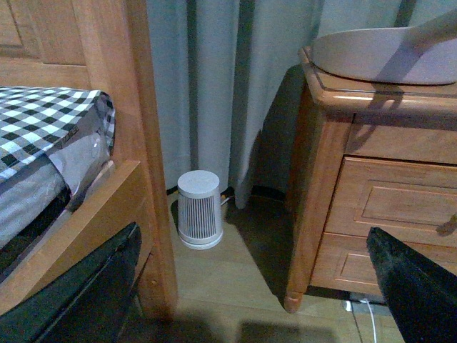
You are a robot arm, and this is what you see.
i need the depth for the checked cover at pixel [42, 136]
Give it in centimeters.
about 25.6 centimeters
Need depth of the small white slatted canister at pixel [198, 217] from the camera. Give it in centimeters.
about 77.5 centimeters
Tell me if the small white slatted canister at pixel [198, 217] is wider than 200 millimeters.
no
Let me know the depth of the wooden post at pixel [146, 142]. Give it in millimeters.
about 398 millimeters
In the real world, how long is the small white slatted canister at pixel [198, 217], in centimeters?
about 22.4 centimeters
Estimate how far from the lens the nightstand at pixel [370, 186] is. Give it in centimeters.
about 42.2 centimeters
